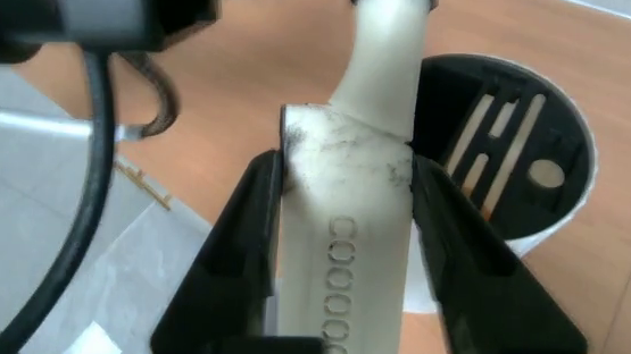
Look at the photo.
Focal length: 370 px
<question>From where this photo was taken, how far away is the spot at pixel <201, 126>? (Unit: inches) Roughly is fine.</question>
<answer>21 in</answer>
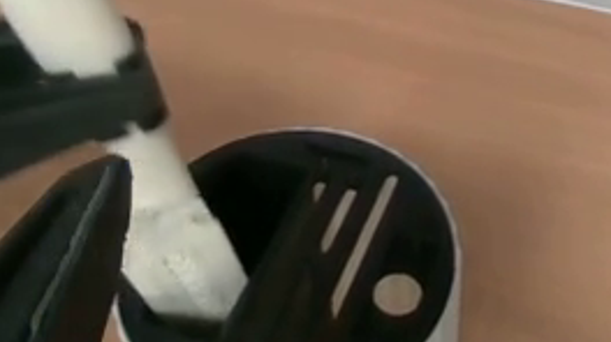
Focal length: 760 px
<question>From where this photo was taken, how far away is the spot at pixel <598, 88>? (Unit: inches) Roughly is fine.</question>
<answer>26 in</answer>
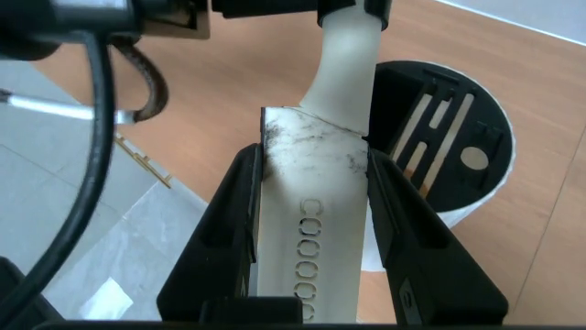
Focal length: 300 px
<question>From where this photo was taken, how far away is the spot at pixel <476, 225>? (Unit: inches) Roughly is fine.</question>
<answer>15 in</answer>
